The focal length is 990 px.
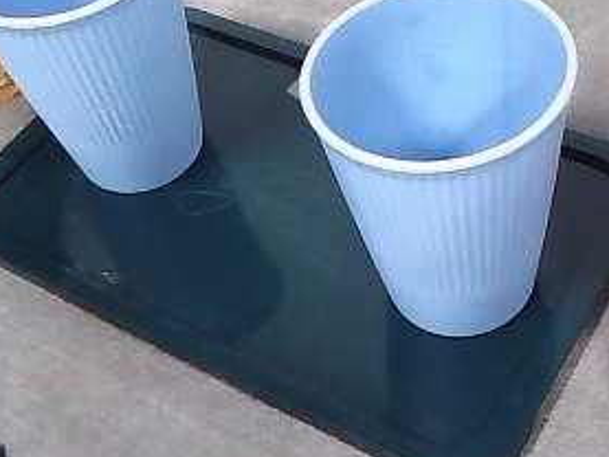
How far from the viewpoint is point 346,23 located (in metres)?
0.31

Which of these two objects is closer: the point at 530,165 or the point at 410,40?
the point at 530,165

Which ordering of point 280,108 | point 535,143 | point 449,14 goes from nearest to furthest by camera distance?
point 535,143 < point 449,14 < point 280,108

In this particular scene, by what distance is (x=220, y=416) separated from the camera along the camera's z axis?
35.7 cm

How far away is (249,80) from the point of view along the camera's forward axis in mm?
459

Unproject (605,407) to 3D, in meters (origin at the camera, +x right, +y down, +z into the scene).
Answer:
(0.103, 0.061, 0.334)

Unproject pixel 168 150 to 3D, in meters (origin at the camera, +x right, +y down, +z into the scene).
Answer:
(-0.056, -0.032, 0.411)

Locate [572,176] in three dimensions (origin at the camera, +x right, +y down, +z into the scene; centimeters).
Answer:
(10.9, -2.1, 39.8)

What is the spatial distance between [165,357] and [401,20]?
153 mm

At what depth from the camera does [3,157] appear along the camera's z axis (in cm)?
44.8

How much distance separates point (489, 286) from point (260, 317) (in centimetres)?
9.2

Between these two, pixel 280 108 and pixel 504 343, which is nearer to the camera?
pixel 504 343

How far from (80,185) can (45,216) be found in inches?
0.79

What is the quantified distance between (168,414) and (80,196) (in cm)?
11.5

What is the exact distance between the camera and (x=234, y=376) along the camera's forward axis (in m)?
0.36

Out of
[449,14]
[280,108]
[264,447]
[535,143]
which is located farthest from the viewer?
[280,108]

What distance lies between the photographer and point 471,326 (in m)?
0.35

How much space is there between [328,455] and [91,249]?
0.14 metres

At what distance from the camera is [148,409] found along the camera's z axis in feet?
1.19

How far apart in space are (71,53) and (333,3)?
171mm

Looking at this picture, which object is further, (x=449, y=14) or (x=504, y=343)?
(x=504, y=343)

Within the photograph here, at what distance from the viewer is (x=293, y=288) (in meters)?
0.38

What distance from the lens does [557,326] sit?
1.150 feet
